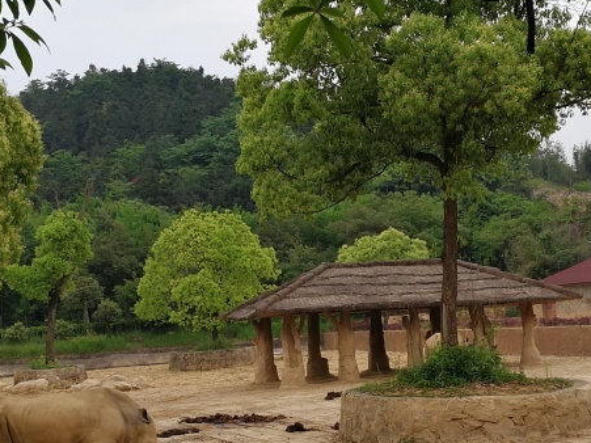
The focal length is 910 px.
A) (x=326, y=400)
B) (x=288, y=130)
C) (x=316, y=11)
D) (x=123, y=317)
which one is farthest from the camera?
(x=123, y=317)

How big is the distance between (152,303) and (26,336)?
11.5 meters

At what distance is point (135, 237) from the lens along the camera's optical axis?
51.9m

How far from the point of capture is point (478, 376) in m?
12.1

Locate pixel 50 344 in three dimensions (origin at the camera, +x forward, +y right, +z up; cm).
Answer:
(3833, -1025, -516)

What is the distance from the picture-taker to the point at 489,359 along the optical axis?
12.4 meters

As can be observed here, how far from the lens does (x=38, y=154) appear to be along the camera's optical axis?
18874 millimetres

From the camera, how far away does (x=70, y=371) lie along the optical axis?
105 ft

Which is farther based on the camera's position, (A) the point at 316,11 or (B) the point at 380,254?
(B) the point at 380,254

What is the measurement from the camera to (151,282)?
37581 mm

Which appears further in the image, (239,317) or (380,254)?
(380,254)

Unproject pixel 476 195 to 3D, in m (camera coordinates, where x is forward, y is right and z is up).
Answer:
(13.42, 2.66, 0.36)

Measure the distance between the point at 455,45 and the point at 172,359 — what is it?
24329 millimetres

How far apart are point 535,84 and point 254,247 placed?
26.8 meters

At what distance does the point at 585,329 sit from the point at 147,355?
2087cm

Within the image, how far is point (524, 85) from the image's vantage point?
40.9 ft

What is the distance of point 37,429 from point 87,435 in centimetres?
48

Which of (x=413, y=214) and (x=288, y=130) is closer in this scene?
(x=288, y=130)

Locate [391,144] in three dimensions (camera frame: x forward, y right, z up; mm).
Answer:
(13601, 1415, 1110)

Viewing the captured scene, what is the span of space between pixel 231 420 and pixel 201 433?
1527mm

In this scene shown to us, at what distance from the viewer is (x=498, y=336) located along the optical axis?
31174 mm

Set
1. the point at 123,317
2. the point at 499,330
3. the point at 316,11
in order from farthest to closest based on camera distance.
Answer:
the point at 123,317 → the point at 499,330 → the point at 316,11

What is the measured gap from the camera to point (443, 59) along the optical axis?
41.2 feet
